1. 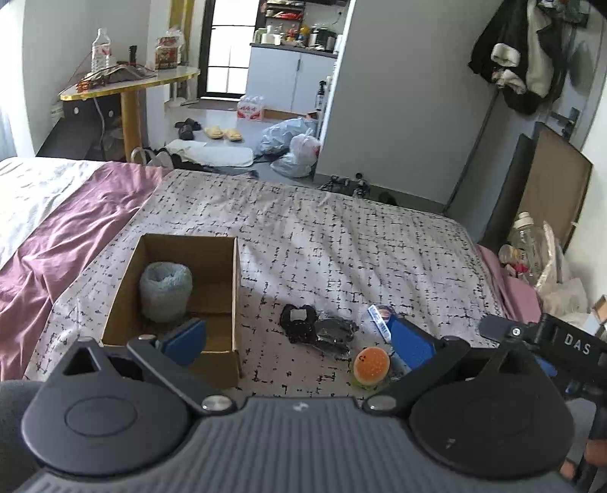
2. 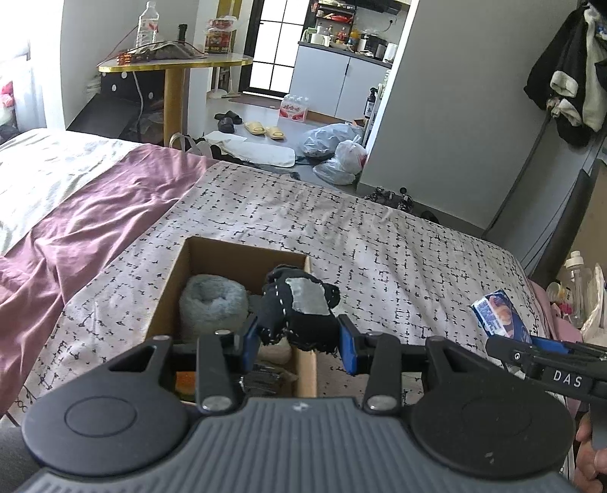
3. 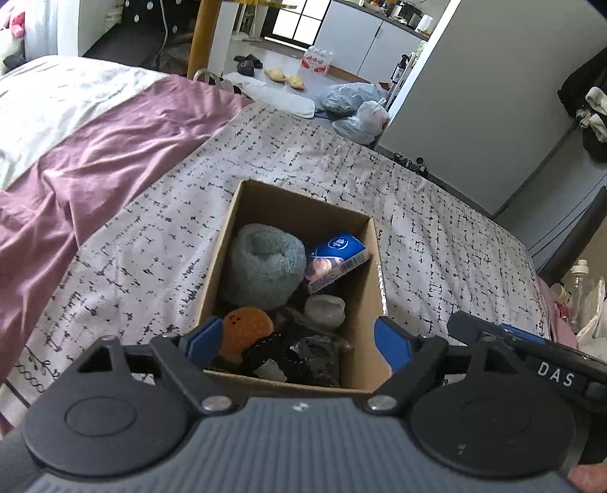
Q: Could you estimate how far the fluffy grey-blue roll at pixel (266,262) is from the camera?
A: Approximately 10.0 in
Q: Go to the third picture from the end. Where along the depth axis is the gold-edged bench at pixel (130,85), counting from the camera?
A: Approximately 23.7 in
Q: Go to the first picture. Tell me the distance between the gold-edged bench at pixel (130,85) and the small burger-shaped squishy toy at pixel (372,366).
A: Approximately 35.6 in
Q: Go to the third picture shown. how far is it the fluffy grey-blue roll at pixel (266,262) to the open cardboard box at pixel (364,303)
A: Approximately 4.1 in
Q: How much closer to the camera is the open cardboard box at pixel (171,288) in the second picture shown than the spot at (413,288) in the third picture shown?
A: 5.0 in
